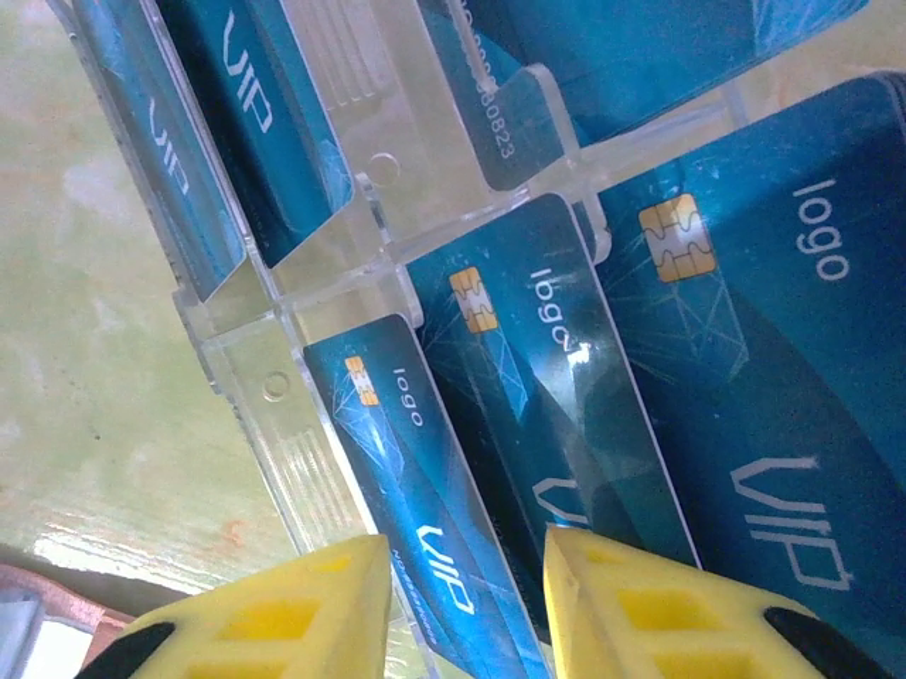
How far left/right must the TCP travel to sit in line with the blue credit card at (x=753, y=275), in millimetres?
36 millimetres right or so.

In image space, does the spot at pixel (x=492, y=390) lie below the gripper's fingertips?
No.

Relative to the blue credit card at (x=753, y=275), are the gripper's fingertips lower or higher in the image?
In the image, the gripper's fingertips appear lower than the blue credit card at (x=753, y=275).

